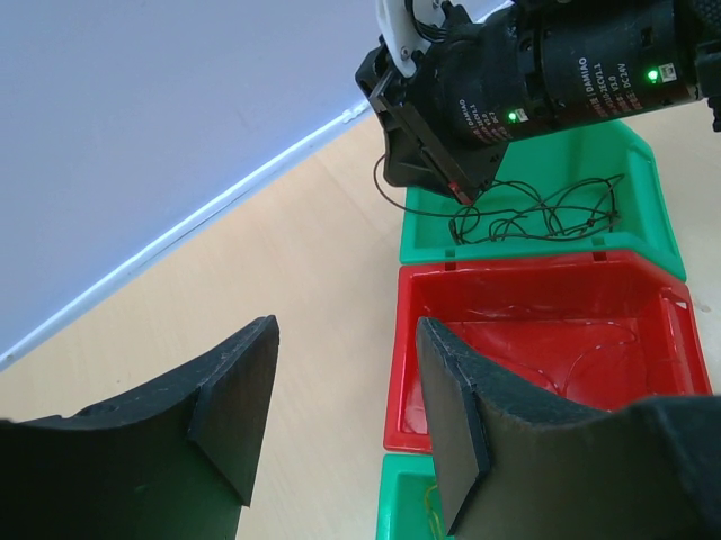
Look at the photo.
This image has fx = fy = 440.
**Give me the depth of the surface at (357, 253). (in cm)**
About 41.7 cm.

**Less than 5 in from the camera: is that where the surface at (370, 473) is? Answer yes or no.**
No.

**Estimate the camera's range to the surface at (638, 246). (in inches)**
About 10.4 in.

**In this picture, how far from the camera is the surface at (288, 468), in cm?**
About 33.8 cm.

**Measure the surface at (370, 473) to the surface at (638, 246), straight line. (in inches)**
About 9.2 in.

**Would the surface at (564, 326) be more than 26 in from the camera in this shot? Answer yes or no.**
No.

